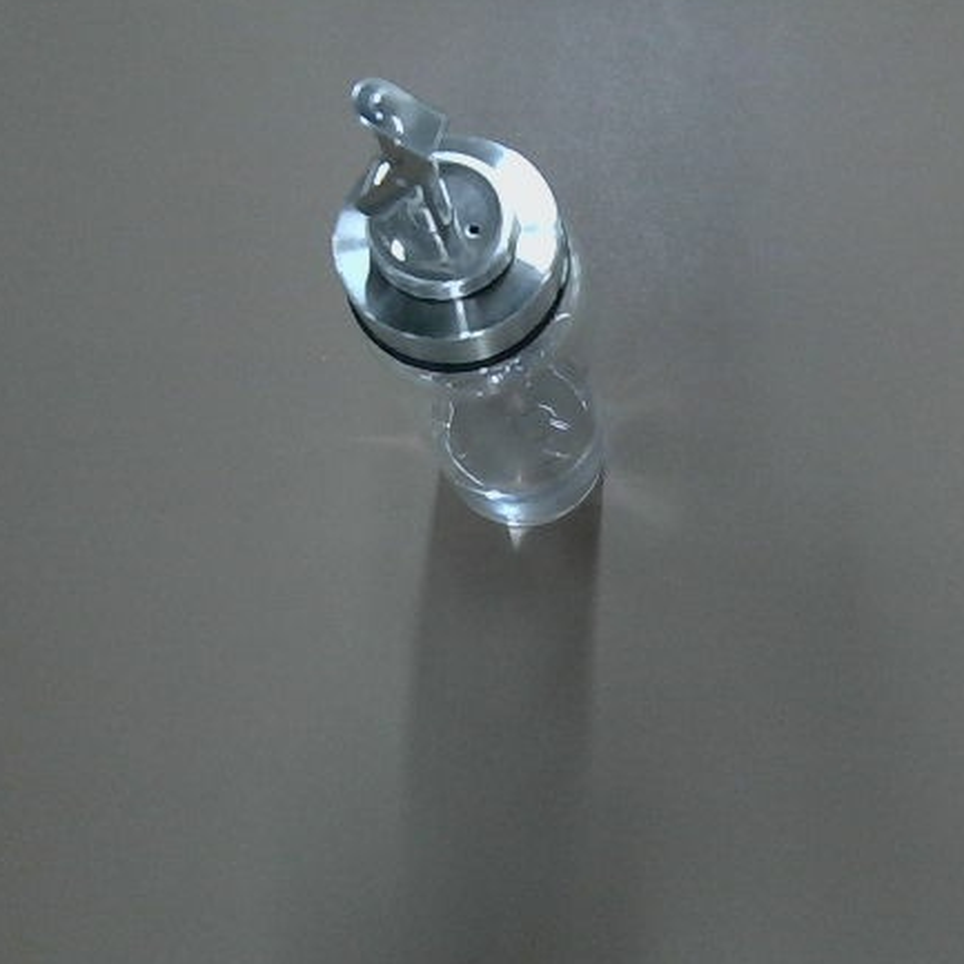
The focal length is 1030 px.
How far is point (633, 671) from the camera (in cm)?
36.0
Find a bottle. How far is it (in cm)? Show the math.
Pixel: (455, 257)
Edges: (370, 336), (576, 252)
Span in pixels = √((576 − 370)² + (336 − 252)²) = 222 px
Actual span ≈ 5.2 cm
Distance = focal length × actual span / span in pixels = 1030 × 5.2 / 222 = 24.1 cm
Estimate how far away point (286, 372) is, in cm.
39.8
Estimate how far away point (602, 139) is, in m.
0.421
